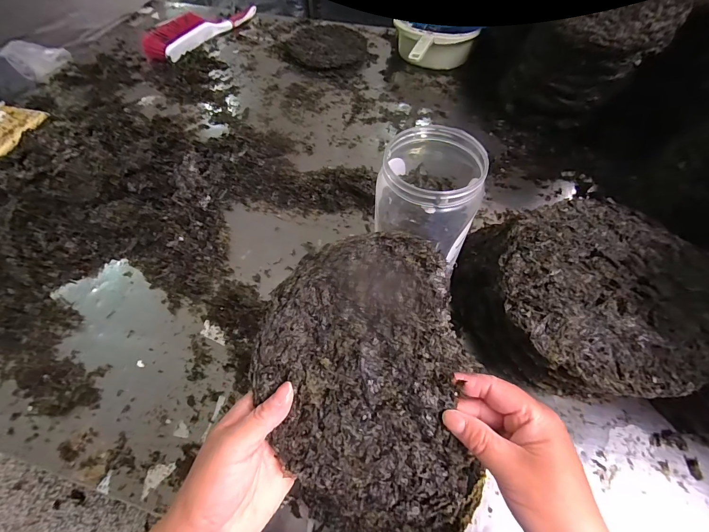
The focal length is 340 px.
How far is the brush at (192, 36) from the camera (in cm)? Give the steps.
Edges: (153, 61), (252, 5)
Actual size across the line of sight ~ 32.1 cm
Size in pixels = sqrt((252 - 153)**2 + (61 - 5)**2) = 114 px
Depth = focal length * actual size / size in pixels = 340 * 32.1 / 114 = 95.7 cm
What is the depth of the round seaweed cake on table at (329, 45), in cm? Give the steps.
Edges: (281, 49), (366, 46)
Actual size across the line of sight ~ 22.6 cm
Size in pixels = sqrt((366 - 281)**2 + (49 - 46)**2) = 85 px
Depth = focal length * actual size / size in pixels = 340 * 22.6 / 85 = 90.4 cm
